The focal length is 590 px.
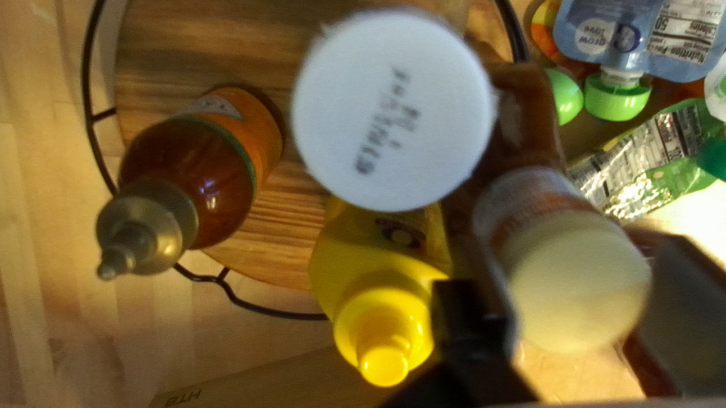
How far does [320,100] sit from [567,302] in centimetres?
7.5

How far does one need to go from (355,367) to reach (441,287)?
0.867 feet

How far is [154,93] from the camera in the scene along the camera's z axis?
339 millimetres

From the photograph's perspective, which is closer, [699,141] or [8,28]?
[699,141]

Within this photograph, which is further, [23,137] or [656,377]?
[23,137]

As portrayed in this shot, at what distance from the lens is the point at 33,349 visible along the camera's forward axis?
43.6cm

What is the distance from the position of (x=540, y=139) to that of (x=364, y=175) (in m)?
0.08

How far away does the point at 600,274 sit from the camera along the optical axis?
0.14m

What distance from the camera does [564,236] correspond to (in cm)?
13.7

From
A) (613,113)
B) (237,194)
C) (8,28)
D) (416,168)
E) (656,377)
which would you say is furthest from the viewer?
(8,28)

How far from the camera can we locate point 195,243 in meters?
0.23

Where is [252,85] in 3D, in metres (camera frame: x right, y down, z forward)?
(-0.062, -0.066, 0.331)

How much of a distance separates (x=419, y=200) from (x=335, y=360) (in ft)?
0.97

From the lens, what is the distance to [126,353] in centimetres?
43.3

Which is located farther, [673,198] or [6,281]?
[6,281]

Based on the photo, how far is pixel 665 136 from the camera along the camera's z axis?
327 mm

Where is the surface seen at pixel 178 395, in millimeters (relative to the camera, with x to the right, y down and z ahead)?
(-140, 146, 435)

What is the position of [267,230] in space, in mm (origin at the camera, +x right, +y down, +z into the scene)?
(-59, 17, 364)

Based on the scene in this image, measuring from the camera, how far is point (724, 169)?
0.30m

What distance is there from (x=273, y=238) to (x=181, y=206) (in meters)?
0.16

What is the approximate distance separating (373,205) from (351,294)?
0.10 meters

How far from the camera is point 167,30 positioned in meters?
0.33

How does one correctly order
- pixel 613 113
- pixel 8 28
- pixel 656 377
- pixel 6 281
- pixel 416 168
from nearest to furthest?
pixel 416 168 < pixel 656 377 < pixel 613 113 < pixel 8 28 < pixel 6 281
